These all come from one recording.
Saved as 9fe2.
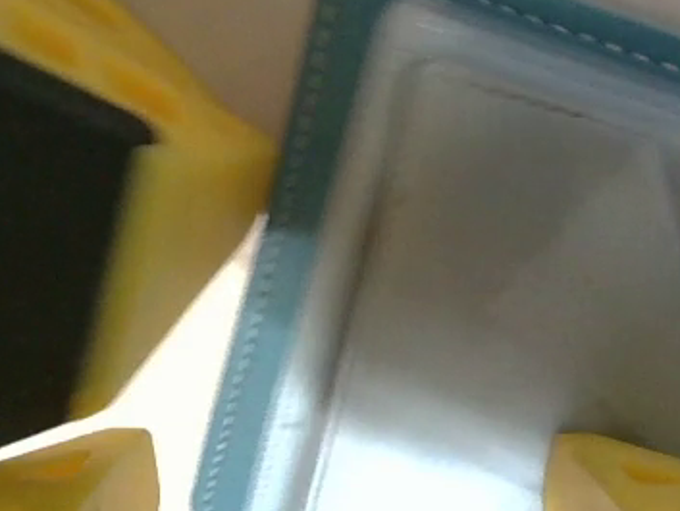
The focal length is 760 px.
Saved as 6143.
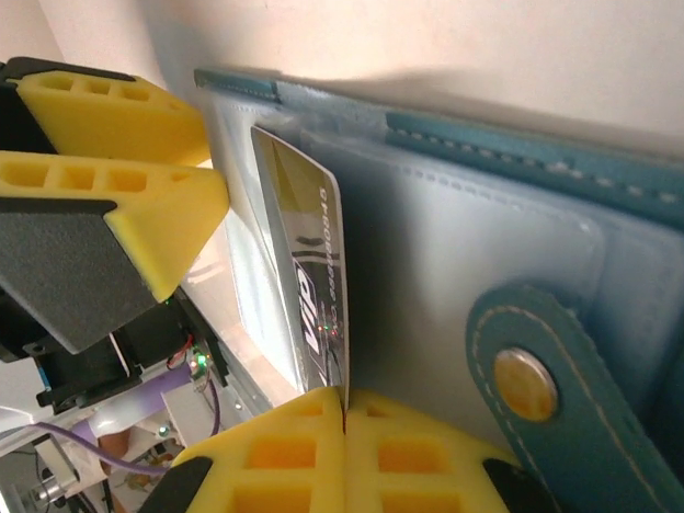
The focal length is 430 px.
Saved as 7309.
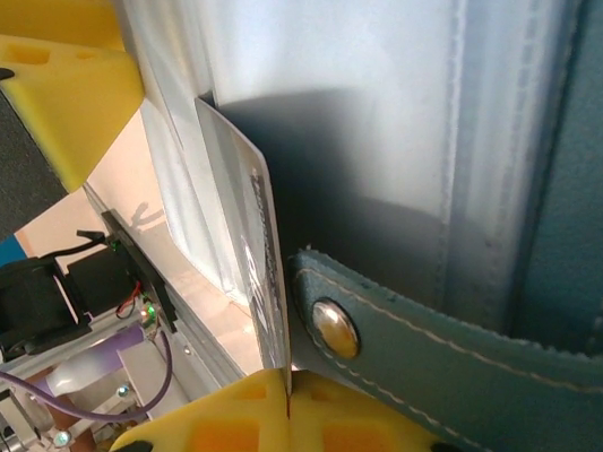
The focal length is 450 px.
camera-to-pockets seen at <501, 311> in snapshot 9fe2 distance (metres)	0.095
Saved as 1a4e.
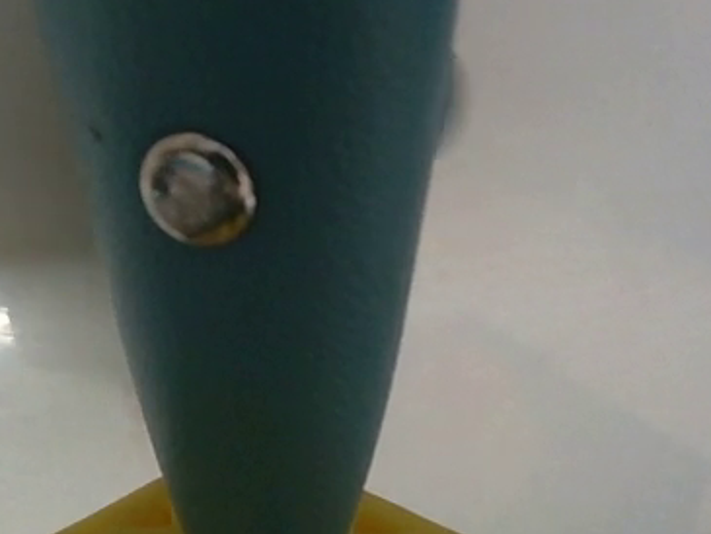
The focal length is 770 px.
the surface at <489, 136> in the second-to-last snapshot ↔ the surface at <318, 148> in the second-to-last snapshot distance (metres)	0.030
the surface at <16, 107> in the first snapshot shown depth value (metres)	0.060
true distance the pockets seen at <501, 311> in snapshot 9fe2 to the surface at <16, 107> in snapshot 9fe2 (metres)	0.061
